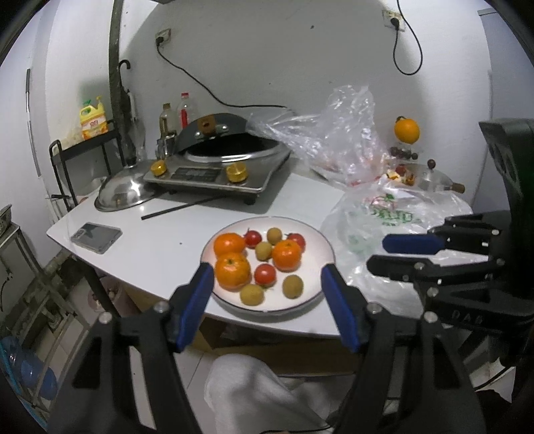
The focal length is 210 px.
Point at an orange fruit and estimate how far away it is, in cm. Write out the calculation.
Location: (286, 255)
Endpoints: (271, 255), (301, 255)
Apparent size = 301 − 271 = 30 px
True size ≈ 3.9 cm
Depth = focal length × true size ÷ apparent size = 210 × 3.9 ÷ 30 = 27.3 cm
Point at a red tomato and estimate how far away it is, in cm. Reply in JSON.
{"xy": [266, 273], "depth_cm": 24.0}
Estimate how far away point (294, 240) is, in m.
0.274
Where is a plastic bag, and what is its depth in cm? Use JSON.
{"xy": [338, 142], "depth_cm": 45.4}
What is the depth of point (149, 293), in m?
0.243
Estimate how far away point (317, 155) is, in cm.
51.9
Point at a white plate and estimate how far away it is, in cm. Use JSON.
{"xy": [317, 253], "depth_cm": 28.4}
